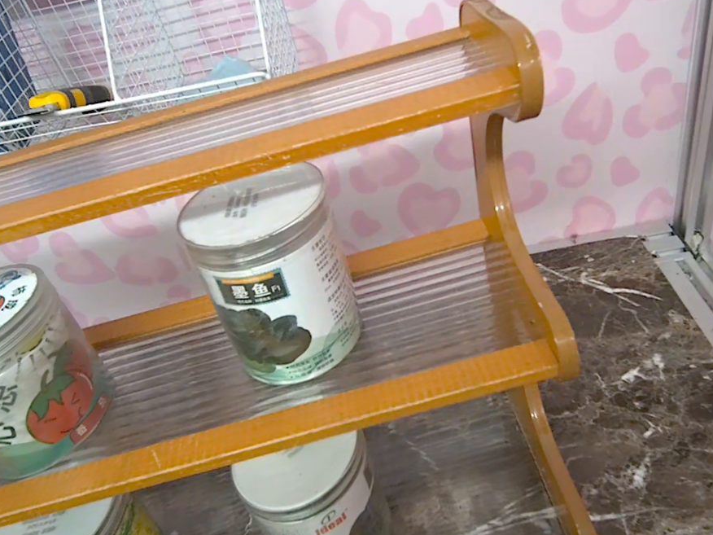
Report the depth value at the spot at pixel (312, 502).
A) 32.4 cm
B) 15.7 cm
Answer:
A)
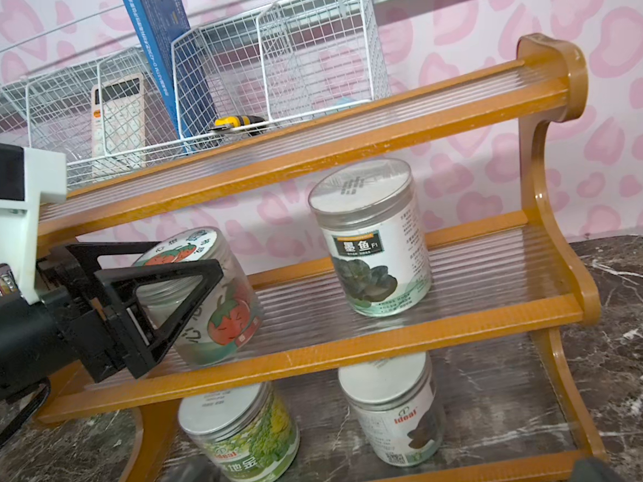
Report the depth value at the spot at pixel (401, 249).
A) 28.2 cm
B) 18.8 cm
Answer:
A)
